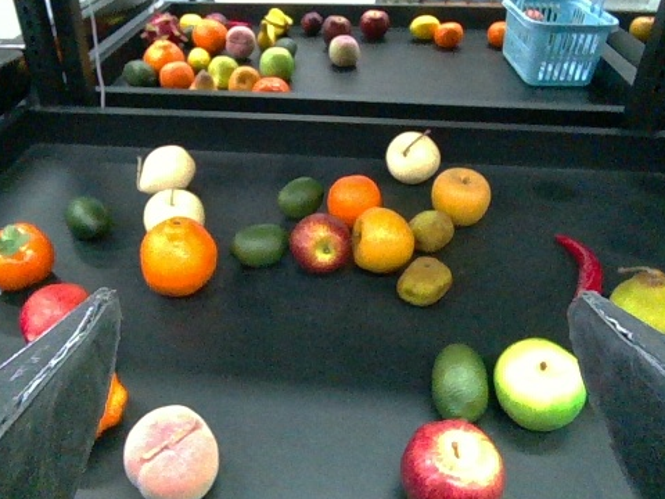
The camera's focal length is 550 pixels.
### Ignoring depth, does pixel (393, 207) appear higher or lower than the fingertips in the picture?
higher

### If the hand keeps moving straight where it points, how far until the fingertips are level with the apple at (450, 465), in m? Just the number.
0.195

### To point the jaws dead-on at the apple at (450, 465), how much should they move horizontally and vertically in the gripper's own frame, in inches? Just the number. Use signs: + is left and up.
[-4.6, -13.6]

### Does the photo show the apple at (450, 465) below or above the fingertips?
below

